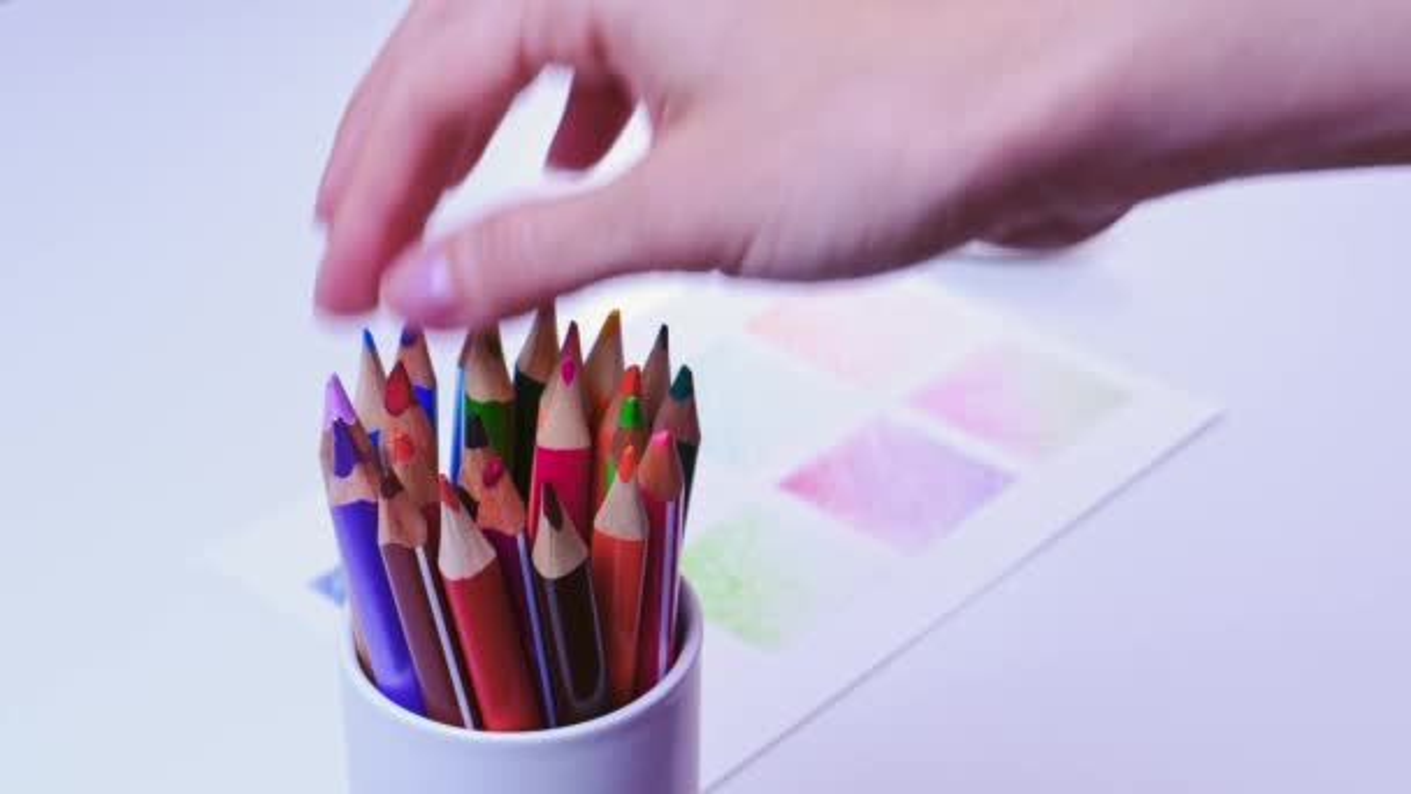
Looking through the camera, the colored pencil @ column 365, row 549 is about 40 centimetres away.
Looking through the camera, the bunch of colored pencils is about 40 centimetres away.
Looking through the camera, the dark brown pencil @ column 421, row 607 is about 41 centimetres away.
The physical width of the bunch of colored pencils comes out to 5 centimetres.
As the crow flies, the colored pencil @ column 365, row 549 to the bunch of colored pencils @ column 511, row 525 is 2 centimetres.
